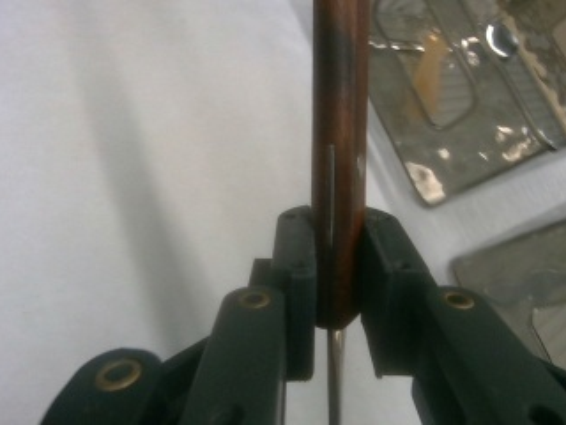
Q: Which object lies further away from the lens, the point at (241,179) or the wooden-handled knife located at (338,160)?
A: The point at (241,179).
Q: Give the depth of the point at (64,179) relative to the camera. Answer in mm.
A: Approx. 140 mm.
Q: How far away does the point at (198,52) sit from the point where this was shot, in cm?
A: Approx. 19.1 cm.
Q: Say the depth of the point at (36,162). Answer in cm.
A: Approx. 13.8 cm.
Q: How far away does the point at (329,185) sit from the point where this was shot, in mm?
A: Approx. 77 mm.
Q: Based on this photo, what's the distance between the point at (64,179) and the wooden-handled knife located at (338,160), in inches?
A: Approx. 4.3 in.
